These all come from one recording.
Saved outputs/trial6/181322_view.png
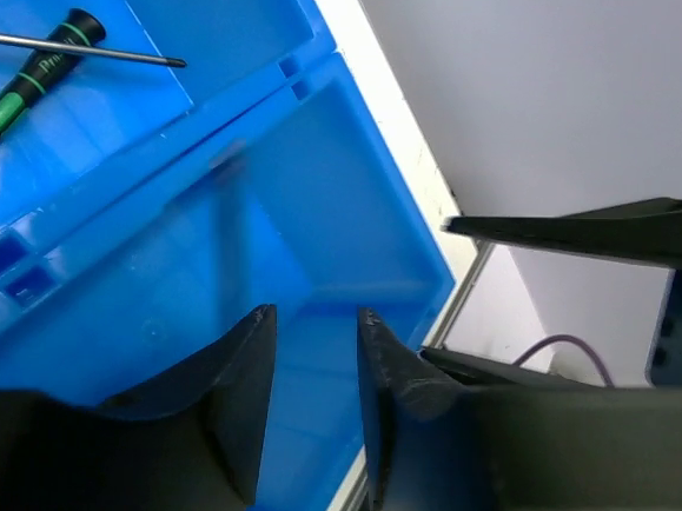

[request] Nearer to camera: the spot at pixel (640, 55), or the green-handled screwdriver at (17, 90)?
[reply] green-handled screwdriver at (17, 90)
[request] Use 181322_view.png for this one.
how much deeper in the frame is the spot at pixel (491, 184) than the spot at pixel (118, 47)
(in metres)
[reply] 0.290
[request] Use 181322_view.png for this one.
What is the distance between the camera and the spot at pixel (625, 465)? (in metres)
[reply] 0.031
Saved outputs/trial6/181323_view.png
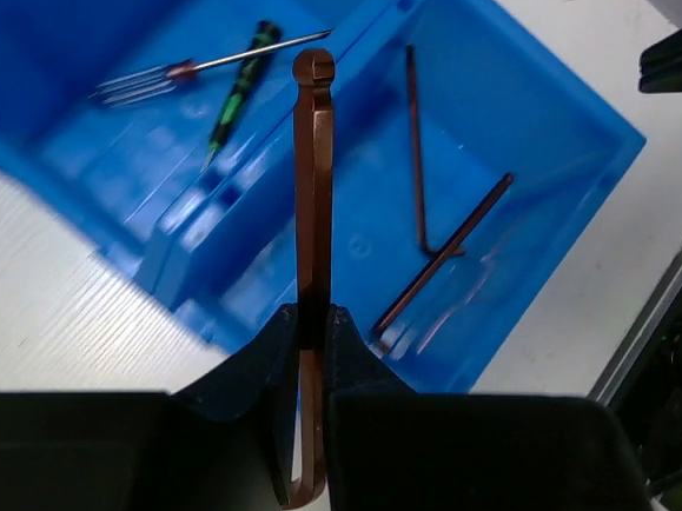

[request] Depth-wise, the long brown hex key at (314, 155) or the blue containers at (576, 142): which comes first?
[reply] long brown hex key
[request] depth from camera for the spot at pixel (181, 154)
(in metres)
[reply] 0.317
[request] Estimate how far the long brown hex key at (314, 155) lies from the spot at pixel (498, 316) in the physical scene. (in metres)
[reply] 0.154
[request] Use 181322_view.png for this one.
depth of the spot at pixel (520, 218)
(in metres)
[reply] 0.126
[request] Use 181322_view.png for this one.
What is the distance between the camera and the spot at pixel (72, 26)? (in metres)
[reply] 0.227
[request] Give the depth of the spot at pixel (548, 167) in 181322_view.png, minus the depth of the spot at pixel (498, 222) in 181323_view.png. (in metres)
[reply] 0.168
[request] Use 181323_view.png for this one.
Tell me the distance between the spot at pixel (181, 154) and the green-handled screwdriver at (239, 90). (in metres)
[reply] 0.060
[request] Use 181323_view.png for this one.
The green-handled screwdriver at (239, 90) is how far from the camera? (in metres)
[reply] 0.315
